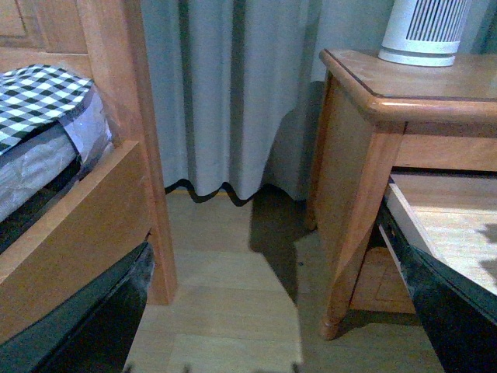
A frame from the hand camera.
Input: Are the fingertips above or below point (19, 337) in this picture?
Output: above
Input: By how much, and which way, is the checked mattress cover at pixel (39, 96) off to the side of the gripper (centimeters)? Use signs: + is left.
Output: 25
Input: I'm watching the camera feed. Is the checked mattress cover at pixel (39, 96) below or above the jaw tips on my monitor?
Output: above
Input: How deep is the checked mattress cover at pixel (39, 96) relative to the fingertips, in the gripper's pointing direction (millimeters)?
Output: 283
